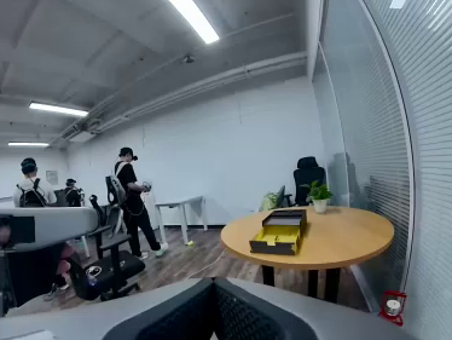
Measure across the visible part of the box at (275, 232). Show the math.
Actual size ~ 22.3 cm
Edges: (259, 232), (302, 232)
Size in pixels = 302 - 259 = 43 px
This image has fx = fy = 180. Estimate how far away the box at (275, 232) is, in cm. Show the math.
Depth = focal length * actual size / size in pixels = 180 * 22.3 / 43 = 93.3 cm
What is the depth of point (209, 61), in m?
3.201
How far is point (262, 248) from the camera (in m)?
0.740
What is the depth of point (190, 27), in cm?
265.3
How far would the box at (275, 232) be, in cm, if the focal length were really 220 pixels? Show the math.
Depth = focal length * actual size / size in pixels = 220 * 22.3 / 43 = 114.1 cm
